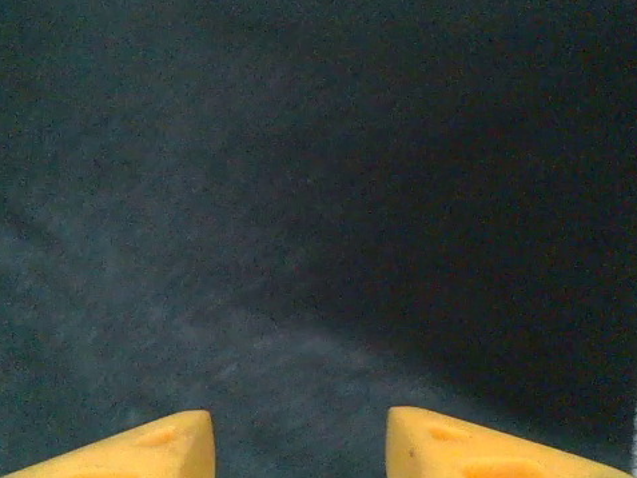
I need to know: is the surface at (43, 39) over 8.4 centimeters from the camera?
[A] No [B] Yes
B
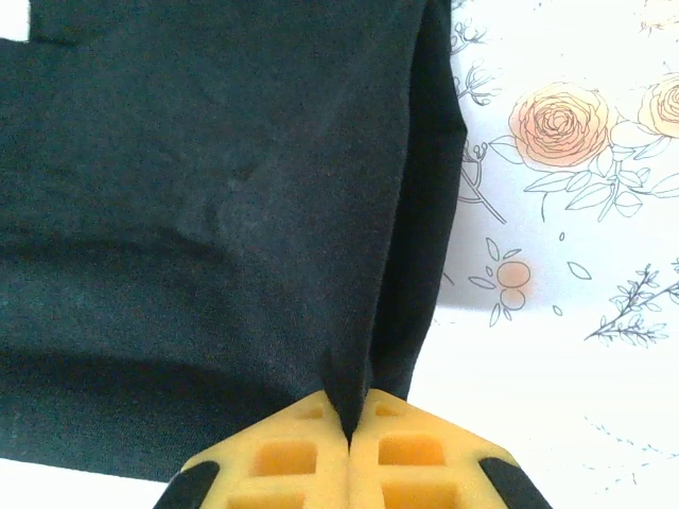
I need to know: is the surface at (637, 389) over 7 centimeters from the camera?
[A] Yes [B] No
A
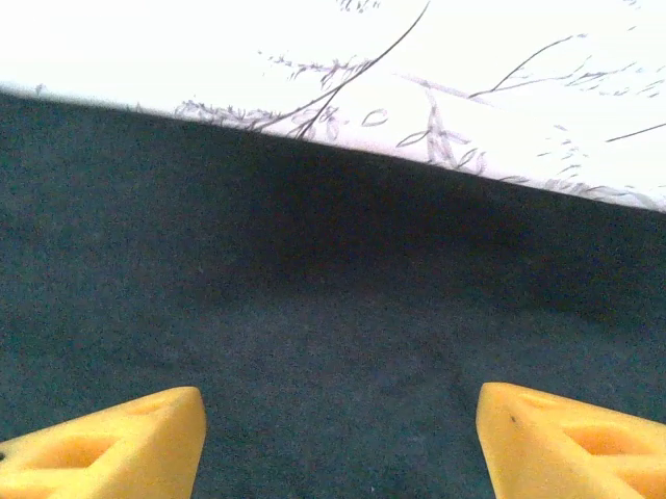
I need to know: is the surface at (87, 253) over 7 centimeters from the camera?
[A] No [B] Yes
B
